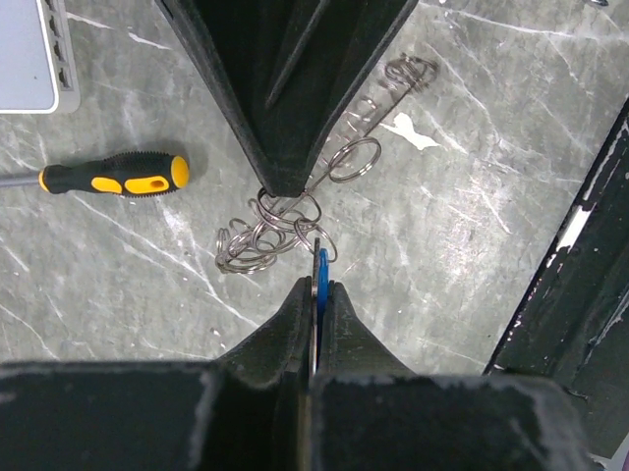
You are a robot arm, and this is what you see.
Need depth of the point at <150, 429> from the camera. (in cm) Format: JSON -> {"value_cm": 3.2}
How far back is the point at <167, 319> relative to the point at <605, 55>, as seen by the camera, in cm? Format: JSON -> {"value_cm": 9.3}
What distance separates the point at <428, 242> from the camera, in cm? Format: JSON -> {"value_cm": 30.0}
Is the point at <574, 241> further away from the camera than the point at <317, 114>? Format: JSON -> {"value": true}
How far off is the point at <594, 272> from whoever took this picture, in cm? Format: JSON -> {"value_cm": 29.0}
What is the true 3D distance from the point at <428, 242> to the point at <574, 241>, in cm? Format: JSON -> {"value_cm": 10.2}
